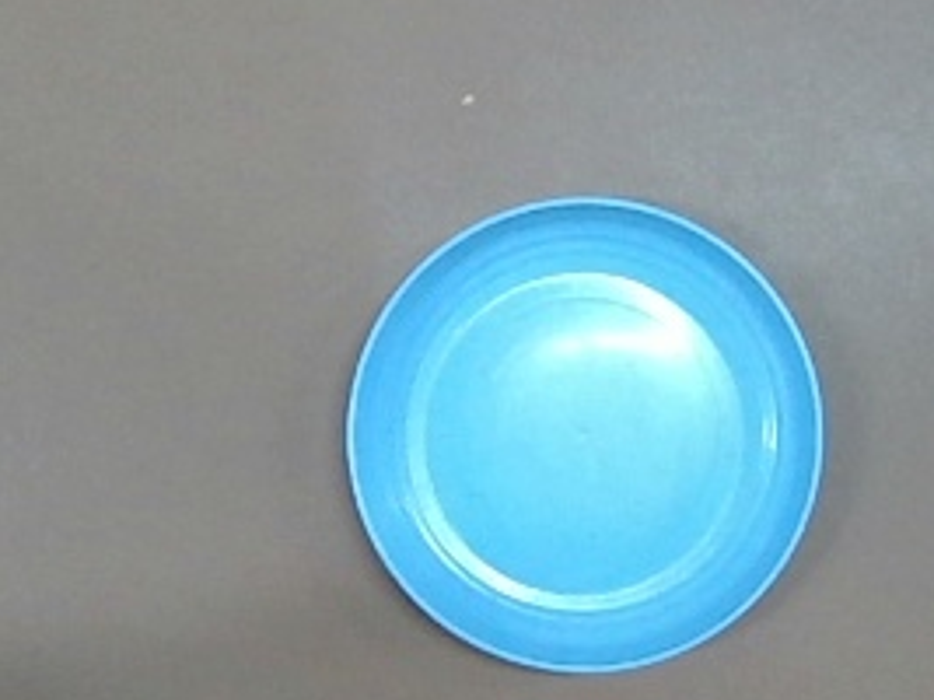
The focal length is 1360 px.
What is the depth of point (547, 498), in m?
0.582
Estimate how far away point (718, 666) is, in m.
0.589
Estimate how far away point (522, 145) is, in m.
0.582
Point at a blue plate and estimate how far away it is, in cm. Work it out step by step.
Pixel: (585, 407)
Edges: (348, 435), (820, 435)
Size in the image = 820 - 348 = 472 px
Physical size ≈ 19.8 cm
Distance = focal length × physical size / size in the image = 1360 × 19.8 / 472 = 57.1 cm
